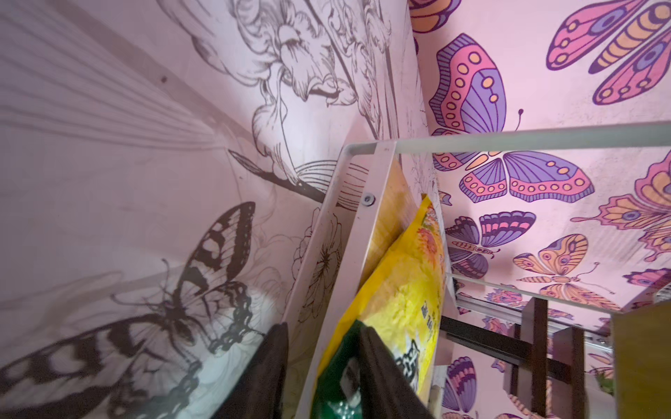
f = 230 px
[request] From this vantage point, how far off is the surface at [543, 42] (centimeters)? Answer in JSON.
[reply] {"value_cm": 23.9}
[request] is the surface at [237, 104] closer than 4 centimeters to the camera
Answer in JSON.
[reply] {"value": false}
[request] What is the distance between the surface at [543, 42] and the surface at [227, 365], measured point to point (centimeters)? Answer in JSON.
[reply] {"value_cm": 37.1}
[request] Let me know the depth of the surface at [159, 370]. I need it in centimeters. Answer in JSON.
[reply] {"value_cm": 7.7}
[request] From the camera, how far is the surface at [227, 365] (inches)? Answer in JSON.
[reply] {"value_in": 3.8}
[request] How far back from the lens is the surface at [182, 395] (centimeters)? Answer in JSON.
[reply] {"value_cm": 8.3}
